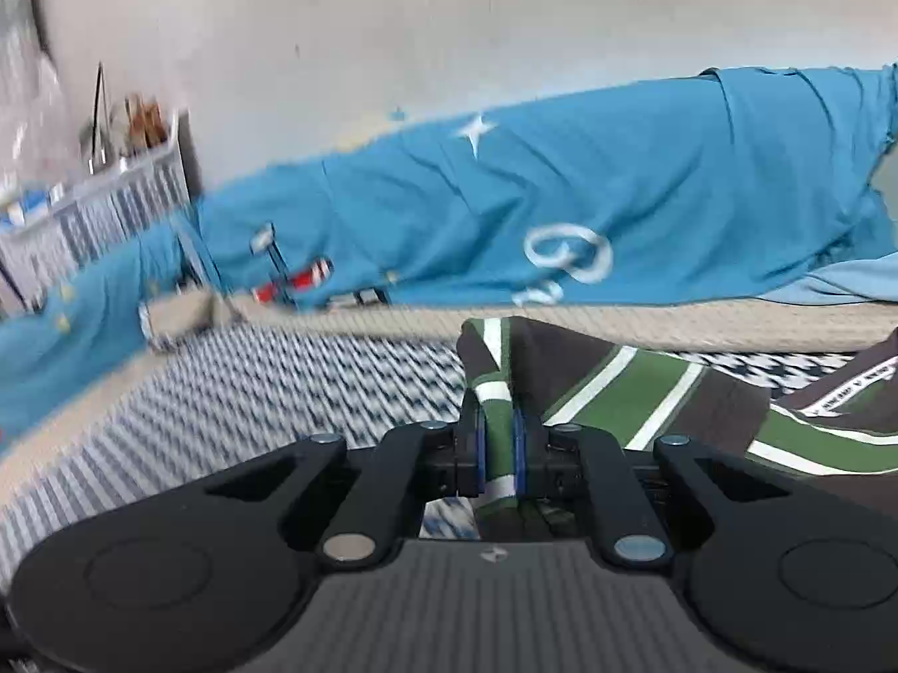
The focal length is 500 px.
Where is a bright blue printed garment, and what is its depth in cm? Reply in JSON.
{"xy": [715, 183], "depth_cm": 31.8}
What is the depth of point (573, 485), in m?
0.088
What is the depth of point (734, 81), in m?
0.305
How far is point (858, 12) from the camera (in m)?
0.270
